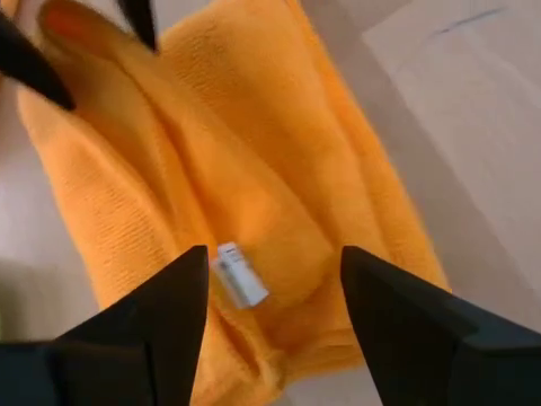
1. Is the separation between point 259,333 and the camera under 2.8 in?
No.
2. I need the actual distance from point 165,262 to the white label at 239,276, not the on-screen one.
Looks like 1 in.
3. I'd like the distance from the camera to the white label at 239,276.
I'd estimate 5 in.
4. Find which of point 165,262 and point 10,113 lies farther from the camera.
Farther: point 10,113
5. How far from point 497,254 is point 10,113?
I get 9 in.
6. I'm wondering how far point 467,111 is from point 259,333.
That's roughly 4 in.
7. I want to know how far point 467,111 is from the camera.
I'd say 6 in.
